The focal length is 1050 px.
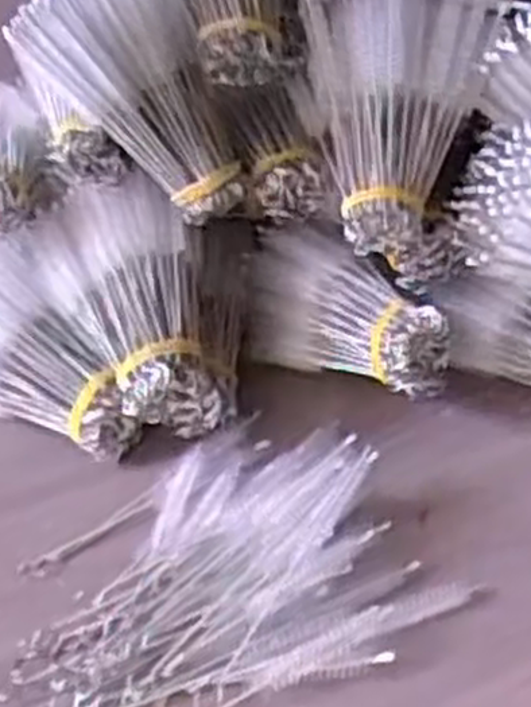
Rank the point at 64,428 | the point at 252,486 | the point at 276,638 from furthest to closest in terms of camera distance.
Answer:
the point at 64,428 → the point at 252,486 → the point at 276,638

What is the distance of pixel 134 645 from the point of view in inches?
16.24

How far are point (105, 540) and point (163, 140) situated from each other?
17.3 cm

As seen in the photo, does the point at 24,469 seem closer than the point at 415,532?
No

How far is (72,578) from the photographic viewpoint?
0.448m

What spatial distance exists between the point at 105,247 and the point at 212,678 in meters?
0.191

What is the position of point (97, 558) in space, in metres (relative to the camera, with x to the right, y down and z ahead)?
(-0.069, 0.084, 0.454)

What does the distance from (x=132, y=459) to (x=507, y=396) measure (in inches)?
6.94

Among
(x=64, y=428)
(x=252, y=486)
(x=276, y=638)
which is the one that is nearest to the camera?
(x=276, y=638)

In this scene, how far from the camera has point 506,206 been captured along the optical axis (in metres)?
0.432

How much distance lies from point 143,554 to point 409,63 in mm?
237

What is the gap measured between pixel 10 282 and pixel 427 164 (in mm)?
204

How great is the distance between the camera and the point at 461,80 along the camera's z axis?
449mm

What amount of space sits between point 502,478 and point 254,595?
0.393ft

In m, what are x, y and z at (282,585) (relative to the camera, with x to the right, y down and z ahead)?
(0.007, 0.089, 0.417)

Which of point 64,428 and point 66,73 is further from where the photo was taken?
point 64,428

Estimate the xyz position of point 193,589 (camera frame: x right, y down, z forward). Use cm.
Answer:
(-2.8, 9.1, 42.5)

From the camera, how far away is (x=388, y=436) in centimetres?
48.2

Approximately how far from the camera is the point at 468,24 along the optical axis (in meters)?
0.450

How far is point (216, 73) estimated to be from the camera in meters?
0.447

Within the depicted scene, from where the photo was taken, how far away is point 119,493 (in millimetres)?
482

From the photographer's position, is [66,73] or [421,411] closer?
[66,73]

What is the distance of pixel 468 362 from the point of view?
1.588 ft
